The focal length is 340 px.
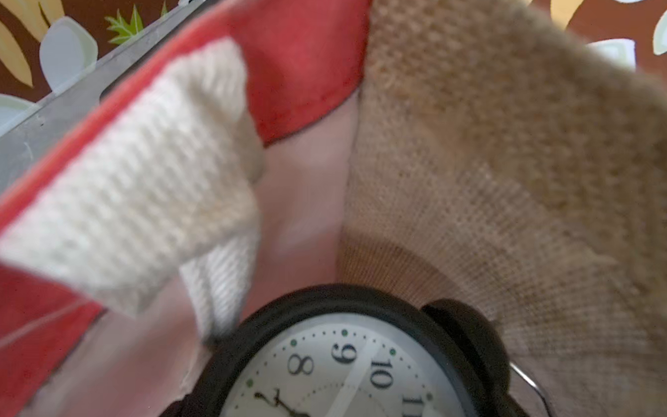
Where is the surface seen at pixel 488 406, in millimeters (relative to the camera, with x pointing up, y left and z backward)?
(-46, -38, -82)

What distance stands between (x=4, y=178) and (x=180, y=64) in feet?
1.249

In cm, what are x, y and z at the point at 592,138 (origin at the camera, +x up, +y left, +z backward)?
(1.0, -3.9, -5.2)

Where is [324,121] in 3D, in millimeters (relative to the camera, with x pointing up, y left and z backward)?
(19, 2, -80)

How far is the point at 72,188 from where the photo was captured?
39 millimetres

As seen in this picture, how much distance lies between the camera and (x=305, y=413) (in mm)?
83

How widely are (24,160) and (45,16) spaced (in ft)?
0.529

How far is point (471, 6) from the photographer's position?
0.177 ft

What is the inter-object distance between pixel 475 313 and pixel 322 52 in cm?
7.9

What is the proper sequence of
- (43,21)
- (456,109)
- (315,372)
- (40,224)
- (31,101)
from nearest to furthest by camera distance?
1. (40,224)
2. (456,109)
3. (315,372)
4. (43,21)
5. (31,101)

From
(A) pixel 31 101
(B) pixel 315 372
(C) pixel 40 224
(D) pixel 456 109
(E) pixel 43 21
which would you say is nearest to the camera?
(C) pixel 40 224

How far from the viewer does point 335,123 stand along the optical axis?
0.083m

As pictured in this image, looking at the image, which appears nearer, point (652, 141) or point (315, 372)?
point (652, 141)

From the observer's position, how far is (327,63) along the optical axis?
0.222ft

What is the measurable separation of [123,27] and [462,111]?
520 millimetres

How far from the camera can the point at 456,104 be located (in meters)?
0.065

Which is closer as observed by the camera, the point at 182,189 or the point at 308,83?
the point at 182,189

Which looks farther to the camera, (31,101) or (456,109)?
(31,101)

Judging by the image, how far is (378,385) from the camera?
3.40 inches

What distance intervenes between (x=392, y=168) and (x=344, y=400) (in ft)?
0.189

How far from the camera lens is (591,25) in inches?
11.40

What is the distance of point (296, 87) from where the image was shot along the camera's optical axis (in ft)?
0.217

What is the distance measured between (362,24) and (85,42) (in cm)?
48.8
